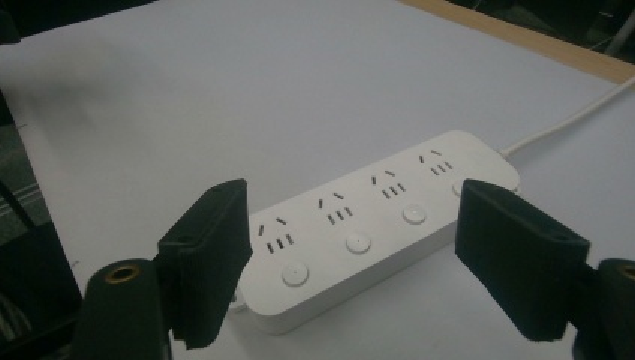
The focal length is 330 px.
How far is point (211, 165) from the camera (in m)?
0.284
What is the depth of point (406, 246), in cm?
19.3
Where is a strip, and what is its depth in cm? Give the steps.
Pixel: (360, 225)
Edges: (341, 177), (392, 272)
Span in pixels = sqrt((392 - 341)**2 + (272 - 177)**2) = 108 px
Real span ~ 7.1 cm
Depth = focal length * real span / span in pixels = 330 * 7.1 / 108 = 21.7 cm
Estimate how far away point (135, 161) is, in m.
0.289
